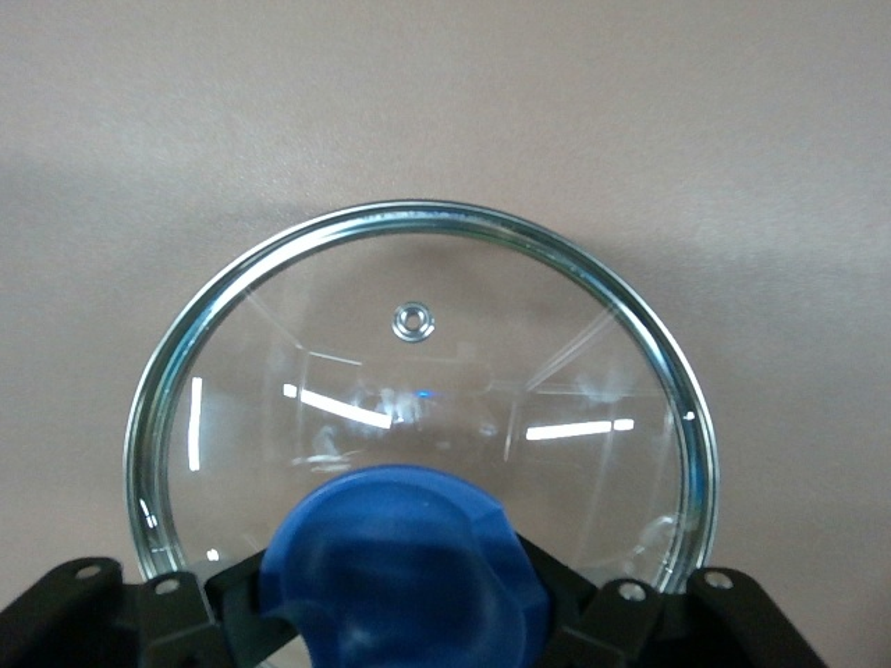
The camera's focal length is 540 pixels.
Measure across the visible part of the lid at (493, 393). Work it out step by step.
Actual size ≈ 17.1 cm
Opposite edges: (140, 385), (702, 399)
Size in pixels = √((702 − 140)² + (399 − 385)²) = 562 px
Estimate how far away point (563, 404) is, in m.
0.204
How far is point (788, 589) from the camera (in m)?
0.260
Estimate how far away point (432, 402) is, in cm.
20.6
